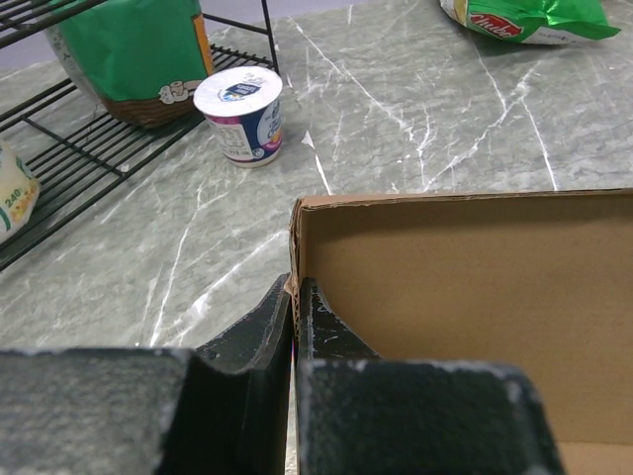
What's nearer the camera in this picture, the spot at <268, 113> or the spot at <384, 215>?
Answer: spot at <384, 215>
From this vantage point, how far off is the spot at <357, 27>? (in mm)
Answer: 509
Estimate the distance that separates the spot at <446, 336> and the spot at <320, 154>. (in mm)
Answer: 227
